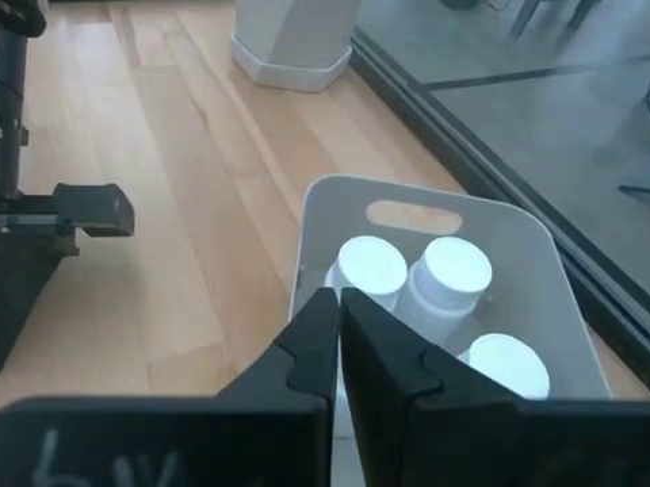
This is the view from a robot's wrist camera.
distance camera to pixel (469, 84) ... 2518 millimetres
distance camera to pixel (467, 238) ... 279 millimetres
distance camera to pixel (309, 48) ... 425 millimetres
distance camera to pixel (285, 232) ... 326 millimetres
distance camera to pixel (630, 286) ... 1707 millimetres
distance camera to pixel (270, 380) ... 62 millimetres
